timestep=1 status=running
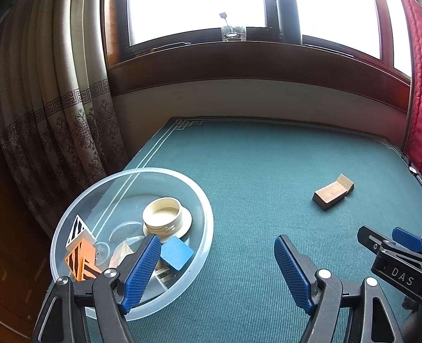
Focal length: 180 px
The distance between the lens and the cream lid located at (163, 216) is 0.211 m.
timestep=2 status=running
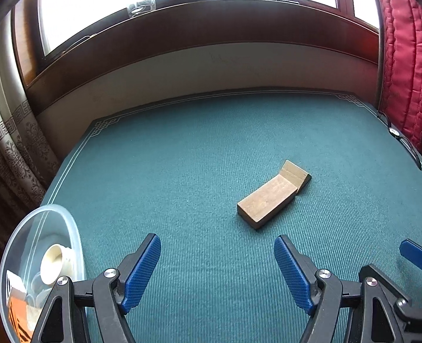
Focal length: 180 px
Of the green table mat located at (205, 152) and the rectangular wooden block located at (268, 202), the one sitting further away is the green table mat.
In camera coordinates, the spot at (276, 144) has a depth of 0.242 m.
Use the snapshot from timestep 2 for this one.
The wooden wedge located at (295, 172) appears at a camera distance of 0.181 m.
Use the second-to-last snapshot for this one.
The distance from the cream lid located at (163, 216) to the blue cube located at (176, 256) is 0.059 m.
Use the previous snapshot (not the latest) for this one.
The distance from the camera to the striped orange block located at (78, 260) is 0.145 m.
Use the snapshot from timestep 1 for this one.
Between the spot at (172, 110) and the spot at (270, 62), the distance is 0.331 m.
